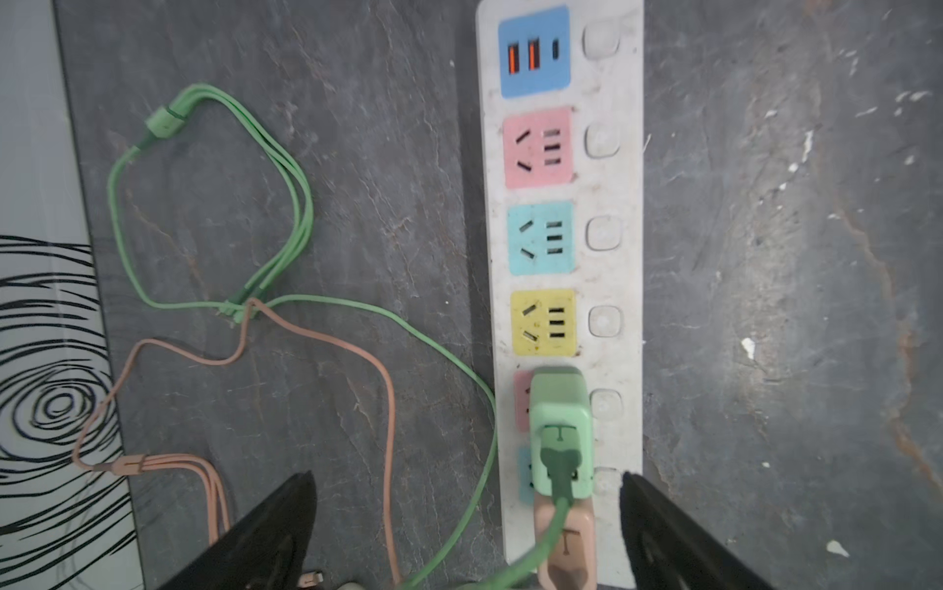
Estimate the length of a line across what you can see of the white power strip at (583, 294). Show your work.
Physical span ~ 7.6 cm
Opposite edges: (491, 294), (642, 294)
Span in pixels = 642 - 491 = 151 px
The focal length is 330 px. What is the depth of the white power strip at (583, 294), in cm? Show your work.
Depth = focal length * physical span / span in pixels = 330 * 7.6 / 151 = 16.6 cm
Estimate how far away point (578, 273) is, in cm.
17.0
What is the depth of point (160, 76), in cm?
25.6
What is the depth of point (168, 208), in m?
0.27
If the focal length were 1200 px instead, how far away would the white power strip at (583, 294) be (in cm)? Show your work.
Depth = focal length * physical span / span in pixels = 1200 * 7.6 / 151 = 60.4 cm
